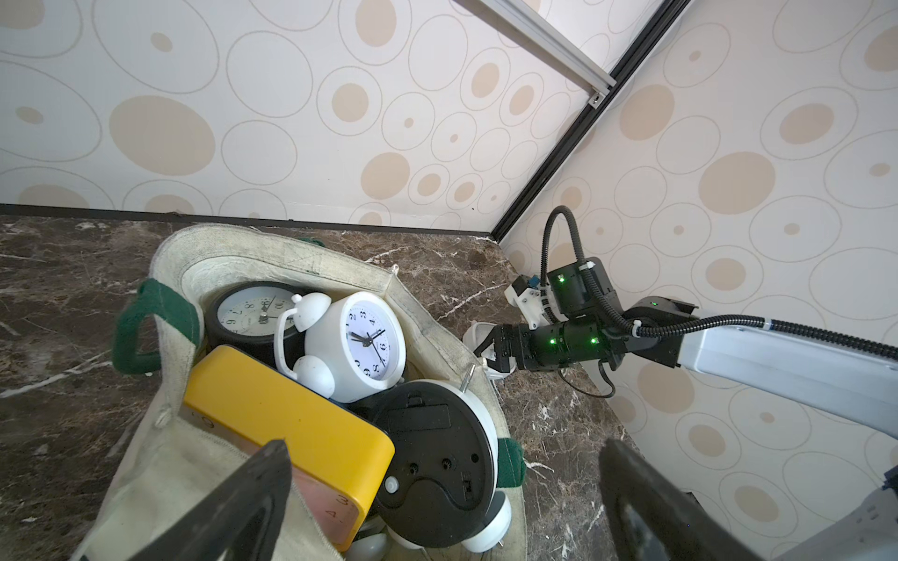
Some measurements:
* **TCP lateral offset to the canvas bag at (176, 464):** 128 mm to the left
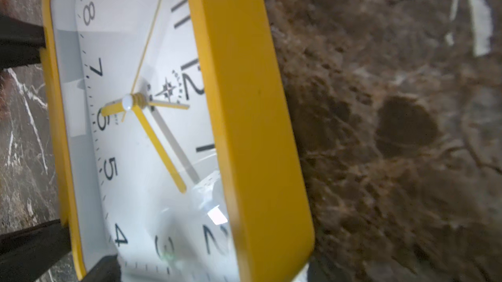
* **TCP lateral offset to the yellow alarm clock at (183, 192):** 11 mm to the left
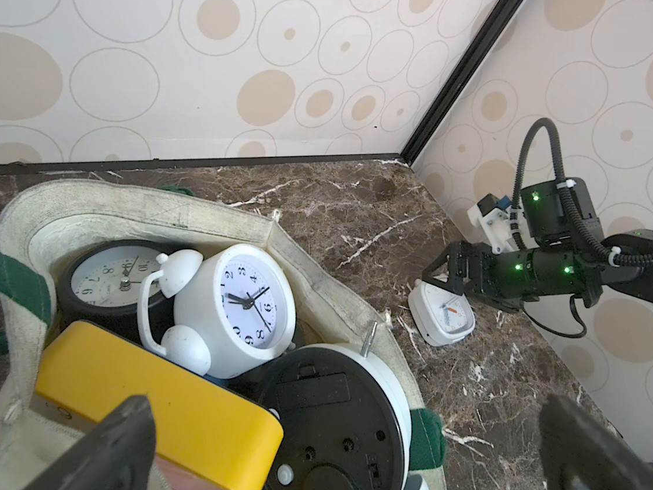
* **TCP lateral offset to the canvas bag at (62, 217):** 206 mm to the left
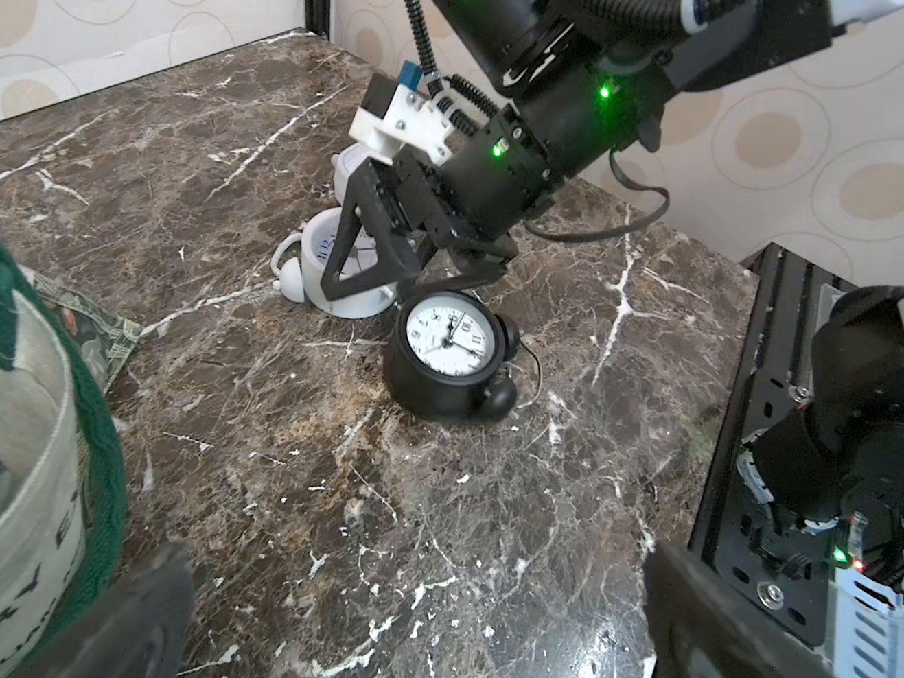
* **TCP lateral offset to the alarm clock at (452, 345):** 25 mm to the right
